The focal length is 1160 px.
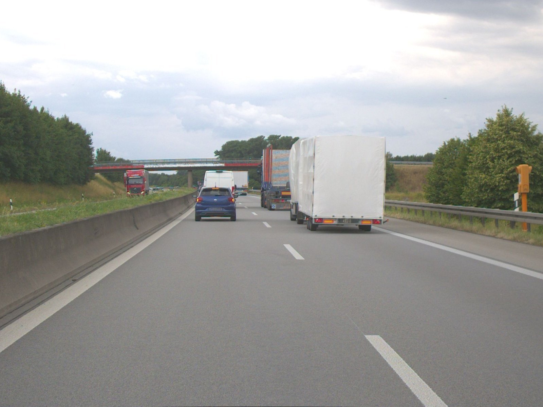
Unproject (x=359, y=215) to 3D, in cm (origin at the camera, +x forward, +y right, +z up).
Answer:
(3492, 263, -35)

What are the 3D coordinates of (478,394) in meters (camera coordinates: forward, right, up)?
(8.66, 1.53, -1.41)

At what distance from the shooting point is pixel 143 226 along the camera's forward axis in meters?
32.2

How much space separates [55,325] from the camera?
12433mm

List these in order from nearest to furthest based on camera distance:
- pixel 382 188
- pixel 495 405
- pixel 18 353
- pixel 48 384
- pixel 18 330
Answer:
pixel 495 405 → pixel 48 384 → pixel 18 353 → pixel 18 330 → pixel 382 188

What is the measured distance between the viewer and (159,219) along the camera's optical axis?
38741mm

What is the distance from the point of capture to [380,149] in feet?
114

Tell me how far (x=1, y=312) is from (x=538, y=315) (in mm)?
6140

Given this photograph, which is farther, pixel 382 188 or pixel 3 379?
pixel 382 188

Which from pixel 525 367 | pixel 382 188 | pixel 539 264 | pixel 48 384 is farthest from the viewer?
pixel 382 188

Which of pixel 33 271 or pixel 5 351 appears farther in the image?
pixel 33 271

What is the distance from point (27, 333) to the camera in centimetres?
1169

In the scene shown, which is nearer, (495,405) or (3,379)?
(495,405)

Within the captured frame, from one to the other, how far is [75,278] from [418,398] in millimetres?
10530

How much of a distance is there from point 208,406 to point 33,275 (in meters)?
7.80

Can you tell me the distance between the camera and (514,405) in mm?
8132

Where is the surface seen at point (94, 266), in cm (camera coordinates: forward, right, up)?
(2018, -307, -109)

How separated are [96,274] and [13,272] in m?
5.02

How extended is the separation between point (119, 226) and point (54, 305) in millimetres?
11945

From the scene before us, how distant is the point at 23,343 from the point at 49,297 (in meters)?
4.37

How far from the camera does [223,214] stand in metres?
46.5

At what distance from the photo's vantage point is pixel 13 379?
29.8ft

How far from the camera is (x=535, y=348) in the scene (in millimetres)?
10972
